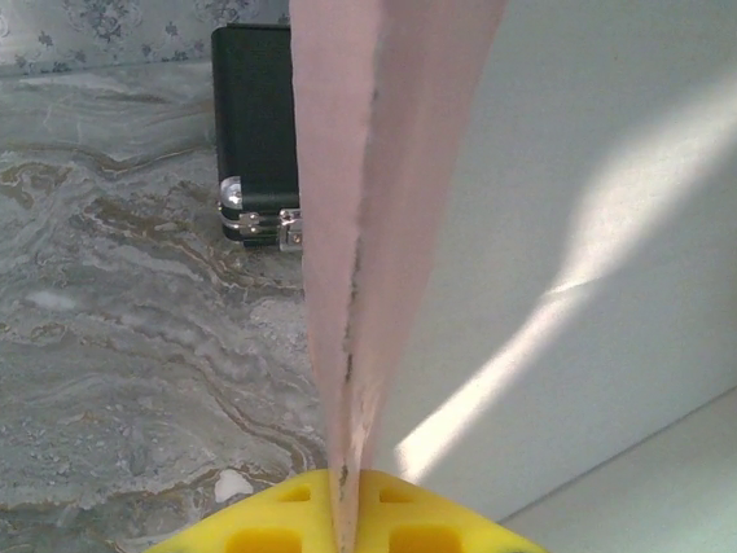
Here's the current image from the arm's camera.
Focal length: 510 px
If we only count the gripper's forward direction, how far is the black case at pixel (253, 130) from the fingertips, in centimetres? Digits only.
Answer: 31.5
Tell me the sideways offset of the black case at pixel (253, 130) relative to the end effector. Give it in centimetres.
Answer: left 6.3
